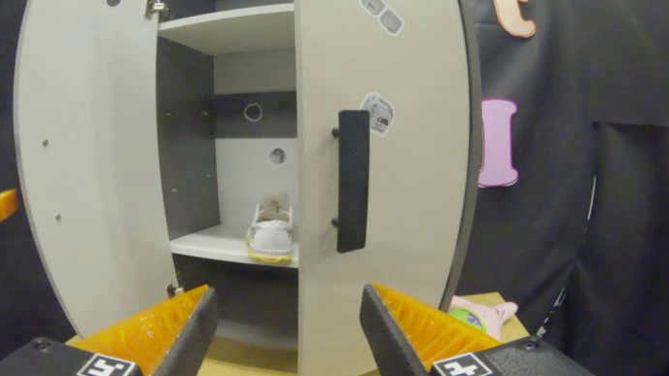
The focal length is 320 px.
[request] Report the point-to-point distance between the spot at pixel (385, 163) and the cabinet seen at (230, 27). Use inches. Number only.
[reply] 15.1
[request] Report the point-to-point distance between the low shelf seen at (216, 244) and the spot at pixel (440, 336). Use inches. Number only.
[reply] 19.9
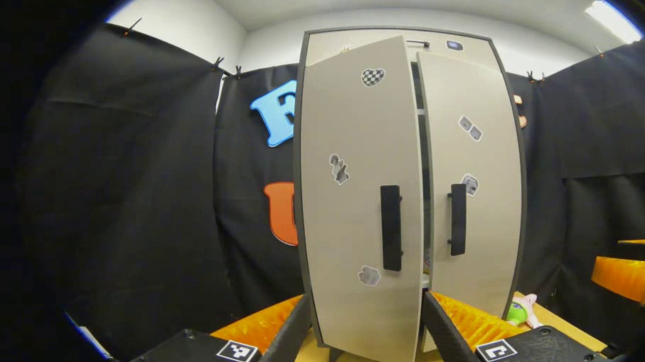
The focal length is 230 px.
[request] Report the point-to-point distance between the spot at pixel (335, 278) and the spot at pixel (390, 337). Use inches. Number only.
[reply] 6.9
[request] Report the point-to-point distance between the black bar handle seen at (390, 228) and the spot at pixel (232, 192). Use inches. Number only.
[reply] 37.9
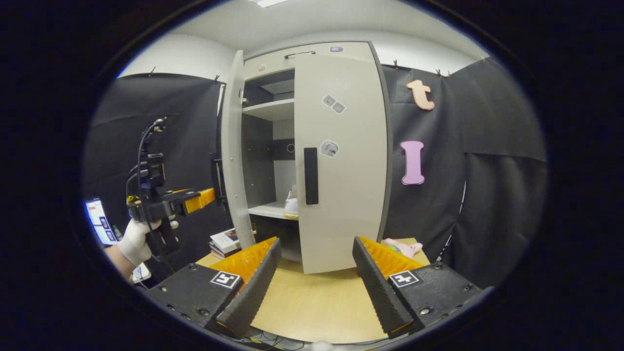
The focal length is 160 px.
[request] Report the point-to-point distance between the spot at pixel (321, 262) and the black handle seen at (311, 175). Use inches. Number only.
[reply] 13.0
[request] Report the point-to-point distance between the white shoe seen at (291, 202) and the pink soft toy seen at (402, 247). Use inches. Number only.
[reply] 24.8
